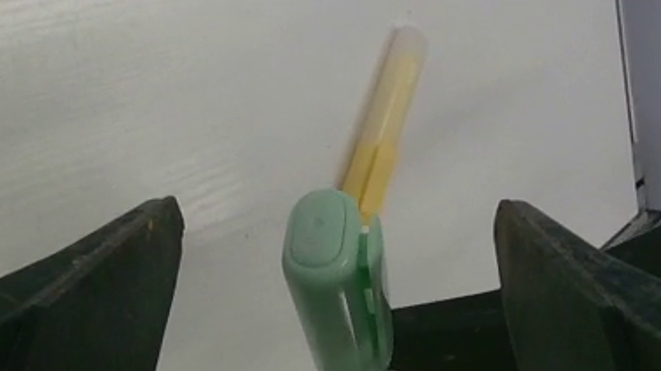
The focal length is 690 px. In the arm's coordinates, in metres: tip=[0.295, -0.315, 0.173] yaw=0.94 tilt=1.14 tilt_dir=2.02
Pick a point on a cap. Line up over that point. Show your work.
Cap: pixel (331, 268)
Going straight down, the gripper lands at: (49, 192)
Offset right in the image ≈ -0.016 m, after correcting for the viewing angle (in raw pixels, the point is right of the landing spot)
Offset up in the image ≈ -0.009 m
Image right, in the arm's axes = (cos(yaw), sin(yaw)) = (cos(0.94), sin(0.94)) = (0.590, 0.808)
Image up, in the arm's axes = (-sin(yaw), cos(yaw)) = (-0.808, 0.590)
Move = offset right × image right + offset up × image up = -0.016 × (0.590, 0.808) + (-0.009) × (-0.808, 0.590) = (-0.002, -0.018) m
Goal = tip + move = (0.295, -0.315) + (-0.002, -0.018) = (0.293, -0.333) m
Length of the move = √((-0.002)² + (-0.018)²) = 0.018 m
Already lined up (within 0.02 m)? 0.018 < 0.02, so yes
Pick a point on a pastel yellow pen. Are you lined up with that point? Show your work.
Pastel yellow pen: pixel (385, 119)
Going straight down, the gripper lands at: (49, 192)
Offset right in the image ≈ 0.178 m
Offset up in the image ≈ 0.035 m
Image right, in the arm's axes = (cos(yaw), sin(yaw)) = (cos(0.94), sin(0.94)) = (0.590, 0.808)
Image up, in the arm's axes = (-sin(yaw), cos(yaw)) = (-0.808, 0.590)
Move = offset right × image right + offset up × image up = 0.178 × (0.590, 0.808) + 0.035 × (-0.808, 0.590) = (0.077, 0.164) m
Goal = tip + move = (0.295, -0.315) + (0.077, 0.164) = (0.372, -0.151) m
Length of the move = √(0.077² + 0.164²) = 0.181 m
Lined up (within 0.02 m)? 0.181 ≥ 0.02, so no
